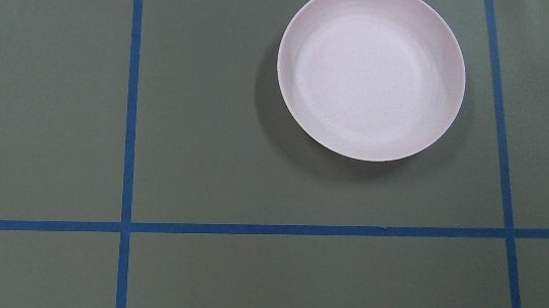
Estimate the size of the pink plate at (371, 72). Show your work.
True span ≈ 20.0 cm
Opposite edges: (304, 5), (437, 138)
Span in the image = √((437 − 304)² + (138 − 5)²) = 188 px
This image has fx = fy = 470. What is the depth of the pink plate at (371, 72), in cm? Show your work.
Depth = focal length × true span / span in the image = 470 × 20.0 / 188 = 50.0 cm
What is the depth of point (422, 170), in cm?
50.2
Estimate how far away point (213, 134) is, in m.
0.504
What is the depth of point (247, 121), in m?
0.508
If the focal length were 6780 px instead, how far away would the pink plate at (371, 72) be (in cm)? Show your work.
Depth = focal length × true span / span in the image = 6780 × 20.0 / 188 = 721.3 cm
